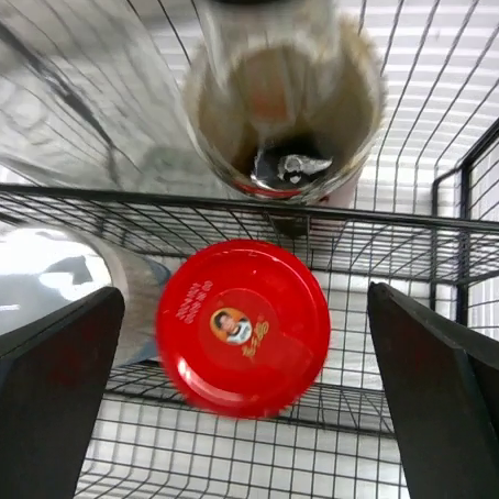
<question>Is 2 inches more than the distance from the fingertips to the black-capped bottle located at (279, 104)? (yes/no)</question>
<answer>no</answer>
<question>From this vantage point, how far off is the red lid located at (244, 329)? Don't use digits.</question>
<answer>six inches</answer>
